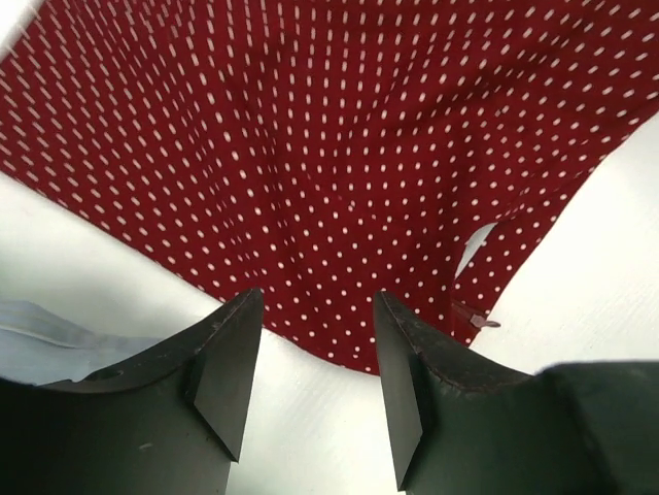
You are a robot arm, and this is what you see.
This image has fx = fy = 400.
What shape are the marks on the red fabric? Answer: Dots
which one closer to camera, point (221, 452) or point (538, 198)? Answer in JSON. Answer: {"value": "point (221, 452)"}
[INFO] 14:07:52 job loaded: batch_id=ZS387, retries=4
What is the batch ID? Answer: The batch ID is ZS387
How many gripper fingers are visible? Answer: Two fingers
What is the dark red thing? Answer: It is a piece of fabric with a pale spotted pattern.
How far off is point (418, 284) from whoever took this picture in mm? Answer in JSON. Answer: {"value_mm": 275}
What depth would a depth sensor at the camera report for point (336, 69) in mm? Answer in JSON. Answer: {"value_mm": 280}
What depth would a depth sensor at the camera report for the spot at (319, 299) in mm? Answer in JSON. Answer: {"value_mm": 277}
